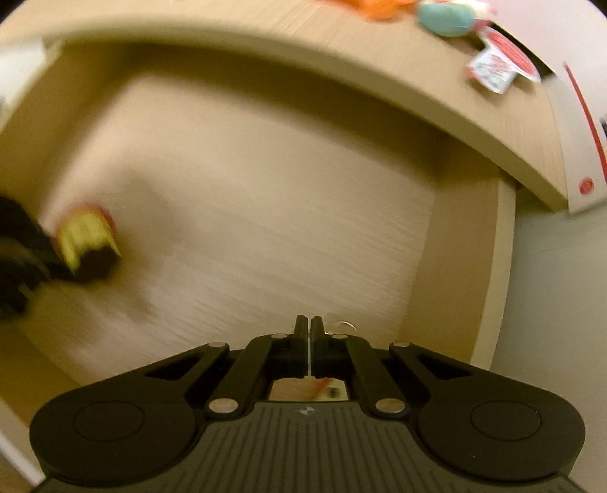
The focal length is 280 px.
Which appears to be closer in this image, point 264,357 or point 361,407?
point 361,407

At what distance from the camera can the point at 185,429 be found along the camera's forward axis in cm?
4.4

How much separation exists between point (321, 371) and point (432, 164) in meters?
0.232

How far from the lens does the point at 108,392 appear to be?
5.0 cm

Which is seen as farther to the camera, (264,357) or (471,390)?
(264,357)

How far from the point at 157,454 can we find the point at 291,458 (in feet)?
0.082

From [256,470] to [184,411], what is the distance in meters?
0.023

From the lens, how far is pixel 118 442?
1.39 inches

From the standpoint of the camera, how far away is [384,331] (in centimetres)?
21.6

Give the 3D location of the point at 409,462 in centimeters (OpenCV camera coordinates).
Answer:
(1.9, 3.8, 3.7)

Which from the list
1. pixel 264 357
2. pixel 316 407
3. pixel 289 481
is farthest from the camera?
pixel 264 357

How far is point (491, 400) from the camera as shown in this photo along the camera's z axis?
1.91 inches

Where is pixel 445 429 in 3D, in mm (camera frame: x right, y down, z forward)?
(28, 36, 43)

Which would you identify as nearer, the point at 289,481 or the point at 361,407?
the point at 289,481

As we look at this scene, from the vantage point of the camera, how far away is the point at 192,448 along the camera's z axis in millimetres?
40

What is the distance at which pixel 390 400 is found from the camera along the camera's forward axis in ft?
0.182

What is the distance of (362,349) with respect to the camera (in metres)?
0.084

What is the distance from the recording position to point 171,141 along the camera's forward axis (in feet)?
0.757

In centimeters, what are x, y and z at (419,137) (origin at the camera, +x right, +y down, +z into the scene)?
(11.3, -11.4, 24.6)

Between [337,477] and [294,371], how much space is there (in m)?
0.050

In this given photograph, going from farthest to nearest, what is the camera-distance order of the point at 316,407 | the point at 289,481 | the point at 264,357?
the point at 264,357
the point at 316,407
the point at 289,481
